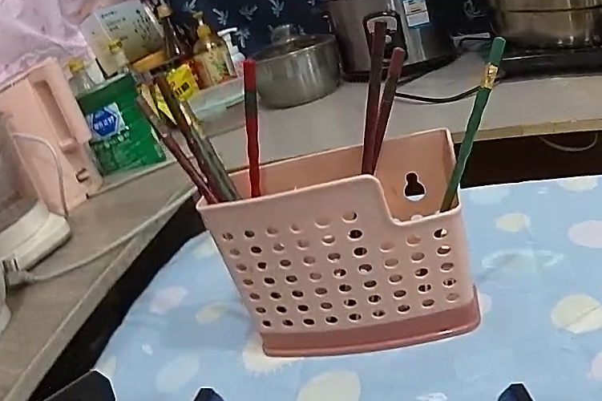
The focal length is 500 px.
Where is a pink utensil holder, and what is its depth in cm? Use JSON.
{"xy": [333, 267], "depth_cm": 35.4}
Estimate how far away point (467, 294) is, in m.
0.37
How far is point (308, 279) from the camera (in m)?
0.36
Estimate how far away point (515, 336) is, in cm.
36.1
